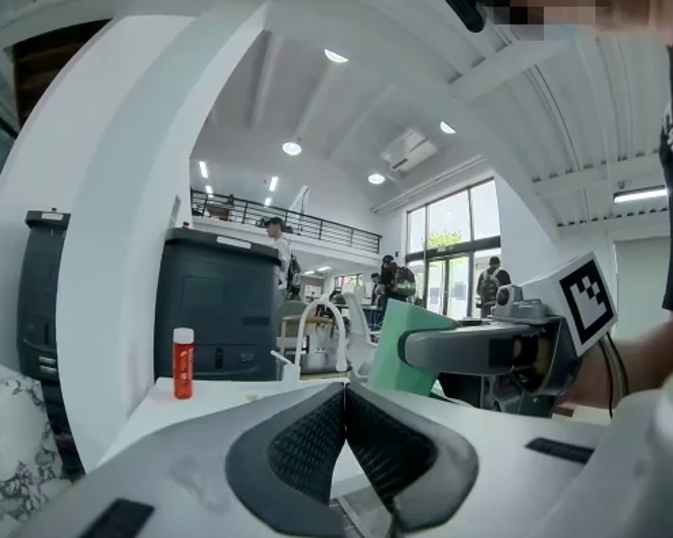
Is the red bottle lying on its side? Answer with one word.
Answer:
No
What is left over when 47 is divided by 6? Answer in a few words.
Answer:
A remainder of 5
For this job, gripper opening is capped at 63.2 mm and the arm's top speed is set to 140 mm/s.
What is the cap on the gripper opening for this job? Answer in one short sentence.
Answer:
The gripper opening is capped at 63.2 mm.
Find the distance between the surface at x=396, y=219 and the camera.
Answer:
662 cm.
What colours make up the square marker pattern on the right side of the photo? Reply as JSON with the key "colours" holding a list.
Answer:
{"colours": ["black", "white"]}
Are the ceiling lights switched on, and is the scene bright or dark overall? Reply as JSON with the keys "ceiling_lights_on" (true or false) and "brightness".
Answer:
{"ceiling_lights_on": true, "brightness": "bright"}
